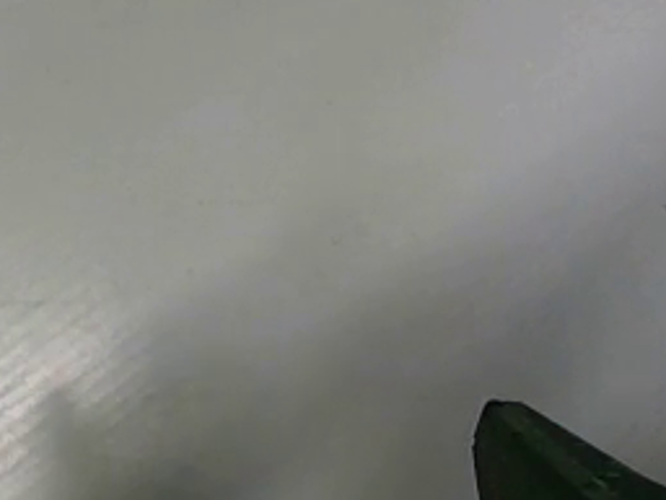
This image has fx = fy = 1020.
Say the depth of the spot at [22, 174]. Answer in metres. 0.216 metres.
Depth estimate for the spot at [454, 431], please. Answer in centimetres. 21.8 centimetres.
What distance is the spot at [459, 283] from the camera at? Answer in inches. 8.8 inches.
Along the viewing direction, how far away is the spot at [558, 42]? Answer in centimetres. 23.5 centimetres.
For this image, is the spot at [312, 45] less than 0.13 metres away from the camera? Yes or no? No.
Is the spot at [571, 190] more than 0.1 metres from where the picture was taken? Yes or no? Yes.
